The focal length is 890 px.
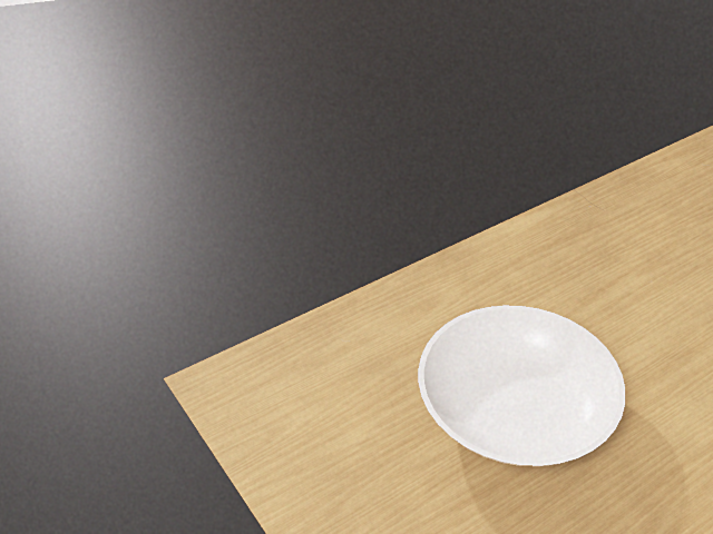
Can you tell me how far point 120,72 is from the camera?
0.74 meters

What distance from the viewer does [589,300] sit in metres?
0.55

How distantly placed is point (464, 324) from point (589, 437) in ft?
0.31

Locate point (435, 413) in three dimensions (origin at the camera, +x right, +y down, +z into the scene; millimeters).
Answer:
(40, 75, 454)

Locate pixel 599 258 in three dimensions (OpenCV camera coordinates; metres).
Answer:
(0.158, -0.005, 0.574)

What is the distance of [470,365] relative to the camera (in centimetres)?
50.0

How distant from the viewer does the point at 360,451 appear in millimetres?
465

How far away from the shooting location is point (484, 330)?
508 mm

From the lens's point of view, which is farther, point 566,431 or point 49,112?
point 49,112

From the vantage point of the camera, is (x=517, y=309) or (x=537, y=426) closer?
(x=537, y=426)

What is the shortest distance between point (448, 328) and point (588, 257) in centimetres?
13.3

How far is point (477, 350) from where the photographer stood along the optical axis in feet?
1.66

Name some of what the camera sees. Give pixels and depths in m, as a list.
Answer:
- bowl [521,385]: 0.491 m

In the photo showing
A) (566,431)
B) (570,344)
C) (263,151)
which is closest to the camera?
(566,431)

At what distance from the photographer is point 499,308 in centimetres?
50.8

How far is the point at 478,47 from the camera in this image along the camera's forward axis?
0.78 meters

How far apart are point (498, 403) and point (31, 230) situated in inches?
12.82

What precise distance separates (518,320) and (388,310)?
0.263ft
